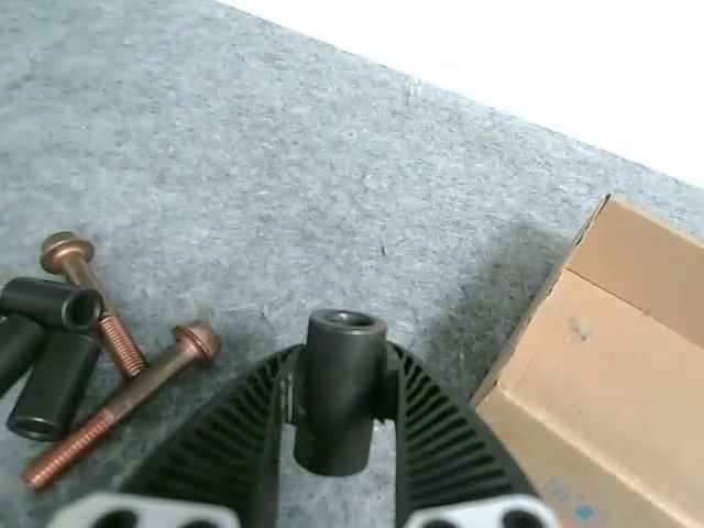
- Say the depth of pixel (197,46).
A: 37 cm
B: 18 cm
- A
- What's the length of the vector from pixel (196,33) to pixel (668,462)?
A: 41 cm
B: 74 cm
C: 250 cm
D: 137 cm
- A
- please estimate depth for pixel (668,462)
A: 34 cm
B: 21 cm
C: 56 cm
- B
